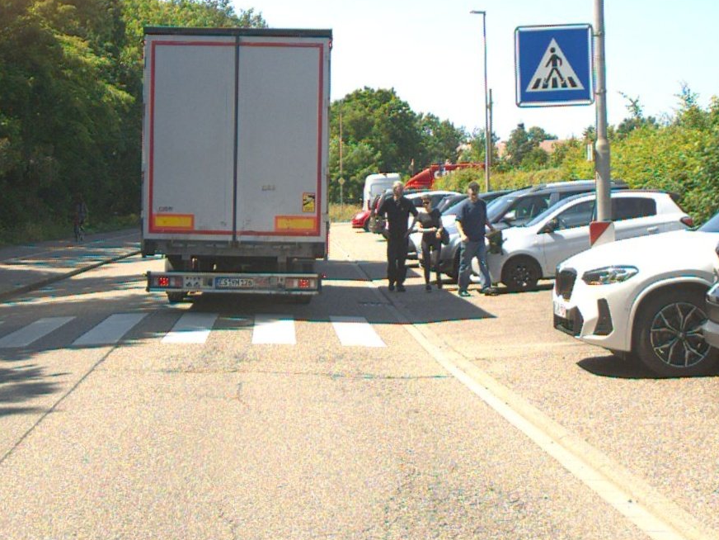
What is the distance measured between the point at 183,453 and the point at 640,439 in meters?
2.92

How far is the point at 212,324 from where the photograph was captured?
54.4ft

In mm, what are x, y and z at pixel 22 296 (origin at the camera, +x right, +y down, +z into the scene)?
(-6011, 465, 23473)

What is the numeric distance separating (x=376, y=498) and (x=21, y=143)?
4165 centimetres

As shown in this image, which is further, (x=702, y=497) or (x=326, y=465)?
(x=326, y=465)

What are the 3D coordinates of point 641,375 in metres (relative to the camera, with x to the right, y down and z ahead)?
(2.39, 0.85, 11.59)

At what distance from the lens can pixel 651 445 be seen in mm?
8415

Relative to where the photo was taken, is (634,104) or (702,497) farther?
(634,104)

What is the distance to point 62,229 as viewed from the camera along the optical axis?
54.4 meters

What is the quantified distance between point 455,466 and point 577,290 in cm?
446

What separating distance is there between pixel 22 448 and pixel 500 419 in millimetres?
3403

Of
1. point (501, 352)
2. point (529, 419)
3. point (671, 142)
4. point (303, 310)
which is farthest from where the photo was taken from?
point (671, 142)

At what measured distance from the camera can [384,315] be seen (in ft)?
60.6

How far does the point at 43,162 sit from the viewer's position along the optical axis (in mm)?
50779

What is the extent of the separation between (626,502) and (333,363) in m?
5.97

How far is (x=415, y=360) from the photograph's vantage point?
1333 centimetres

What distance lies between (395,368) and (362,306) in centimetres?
723

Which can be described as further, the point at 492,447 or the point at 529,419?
the point at 529,419

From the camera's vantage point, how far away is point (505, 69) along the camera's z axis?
1427 cm

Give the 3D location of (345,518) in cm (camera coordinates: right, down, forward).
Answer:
(-7, 115, 654)

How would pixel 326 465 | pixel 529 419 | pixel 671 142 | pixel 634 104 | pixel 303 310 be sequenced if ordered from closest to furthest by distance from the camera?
1. pixel 326 465
2. pixel 529 419
3. pixel 303 310
4. pixel 671 142
5. pixel 634 104

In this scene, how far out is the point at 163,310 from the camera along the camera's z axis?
1839 cm

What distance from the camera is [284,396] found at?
10.5 m
